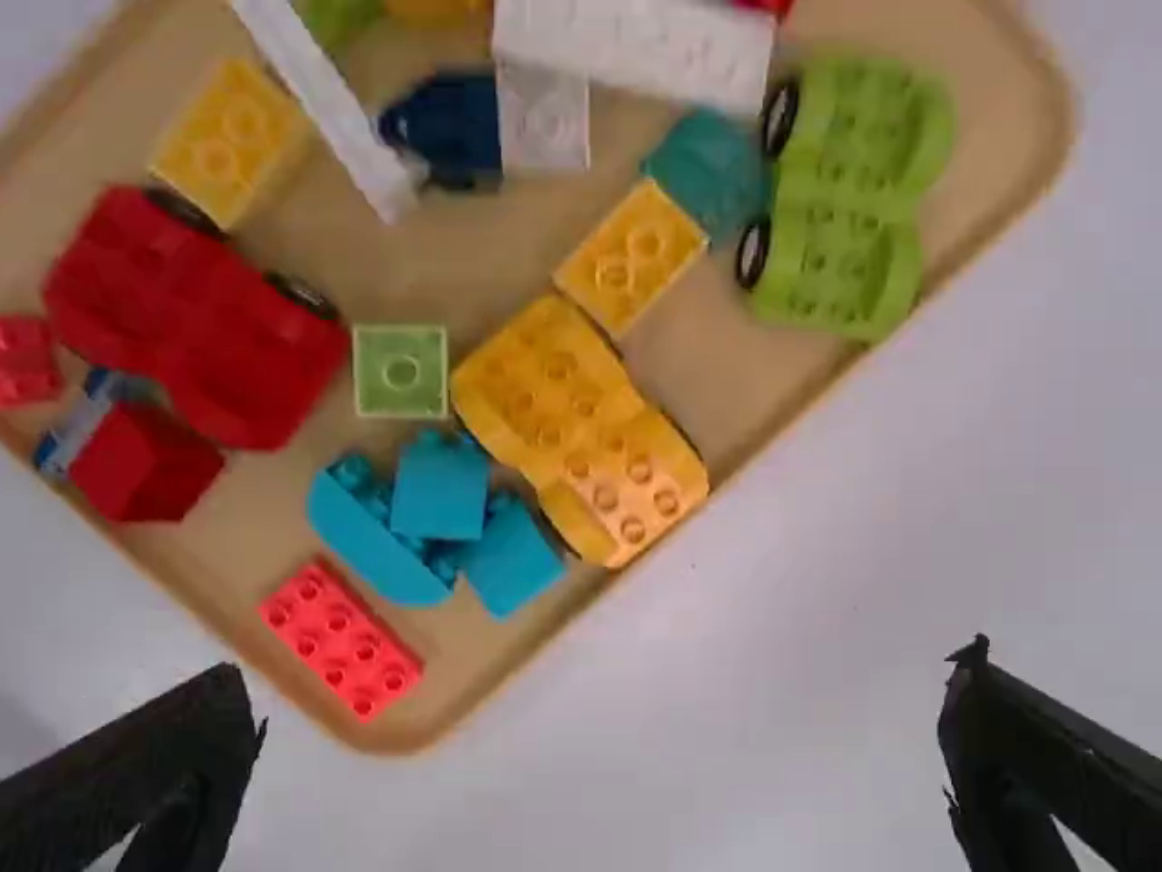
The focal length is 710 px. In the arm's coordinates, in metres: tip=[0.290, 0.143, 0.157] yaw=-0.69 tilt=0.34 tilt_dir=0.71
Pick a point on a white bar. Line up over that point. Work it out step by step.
White bar: at (634, 48)
Spot straight below the gripper: (571, 480)
Error right in the image ≈ 0.023 m
Error up in the image ≈ 0.148 m
Image right, in the arm's axes = (cos(yaw), sin(yaw)) = (cos(-0.69), sin(-0.69)) = (0.771, -0.637)
Image up, in the arm's axes = (-sin(yaw), cos(yaw)) = (0.637, 0.771)
Move = error right · image right + error up · image up = 0.023 · (0.771, -0.637) + 0.148 · (0.637, 0.771) = (0.112, 0.099) m
New position = tip + move = (0.290, 0.143) + (0.112, 0.099) = (0.402, 0.242) m
Length of the move = √(0.112² + 0.099²) = 0.149 m
Lined up to begin with (within 0.02 m)? 0.149 ≥ 0.02, so no
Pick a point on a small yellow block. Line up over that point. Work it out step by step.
Small yellow block: at (630, 255)
Spot straight below the gripper: (571, 480)
Error right in the image ≈ 0.022 m
Error up in the image ≈ 0.080 m
Image right, in the arm's axes = (cos(yaw), sin(yaw)) = (cos(-0.69), sin(-0.69)) = (0.771, -0.637)
Image up, in the arm's axes = (-sin(yaw), cos(yaw)) = (0.637, 0.771)
Move = error right · image right + error up · image up = 0.022 · (0.771, -0.637) + 0.080 · (0.637, 0.771) = (0.068, 0.048) m
New position = tip + move = (0.290, 0.143) + (0.068, 0.048) = (0.358, 0.191) m
Length of the move = √(0.068² + 0.048²) = 0.083 m
Lined up to begin with (within 0.02 m)? 0.083 ≥ 0.02, so no
